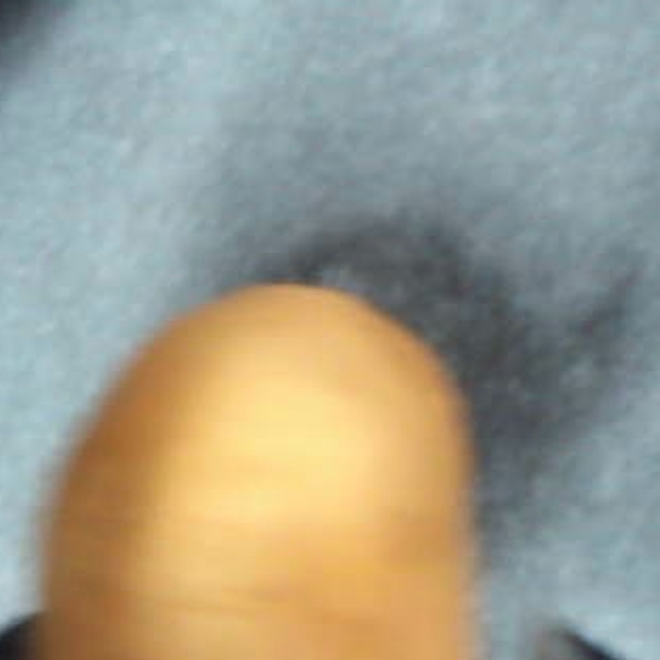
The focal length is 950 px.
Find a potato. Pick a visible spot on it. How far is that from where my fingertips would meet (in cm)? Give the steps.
Where the fingertips would meet: pixel (304, 636), depth ≈ 13.4 cm
Potato: pixel (258, 606), depth ≈ 9.5 cm
Ahead = object depth - fingertip depth = 9.5 - 13.4 = -3.9 cm
Right of the fingertips ≈ -0.5 cm
Down from the fingertips ≈ -1.1 cm
Total distance = √(ahead² + right² + down²) = √((-3.9)² + (-0.5)² + (-1.1)²) = 4.1 cm
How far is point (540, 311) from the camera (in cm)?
14.3
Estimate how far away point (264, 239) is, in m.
0.14
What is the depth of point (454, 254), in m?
0.14
